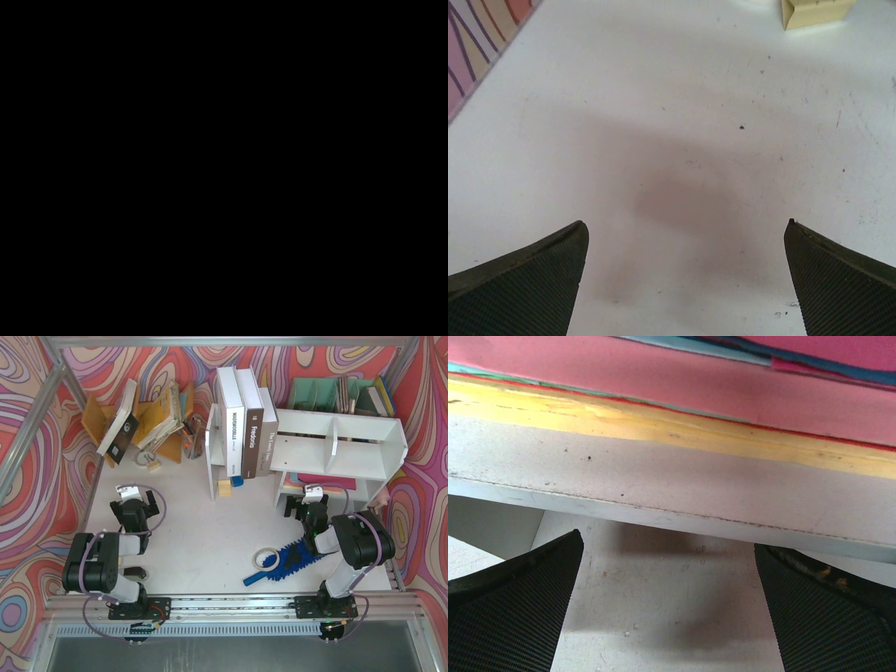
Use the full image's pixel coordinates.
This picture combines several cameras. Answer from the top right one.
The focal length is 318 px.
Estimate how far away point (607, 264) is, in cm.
19.6
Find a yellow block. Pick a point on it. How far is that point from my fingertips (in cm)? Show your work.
Where the fingertips would meet: at (685, 228), depth ~ 14.9 cm
Yellow block: at (816, 10), depth ~ 24.6 cm
Forward = object depth - fingertip depth = 24.6 - 14.9 = 9.7 cm
Right of the fingertips ~ 10.2 cm
Down from the fingertips ~ -16.0 cm
Straight-line distance = sqrt(forward**2 + right**2 + down**2) = sqrt(9.7**2 + 10.2**2 + (-16.0)**2) = 21.3 cm
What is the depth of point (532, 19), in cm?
27.4
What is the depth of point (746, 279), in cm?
19.1
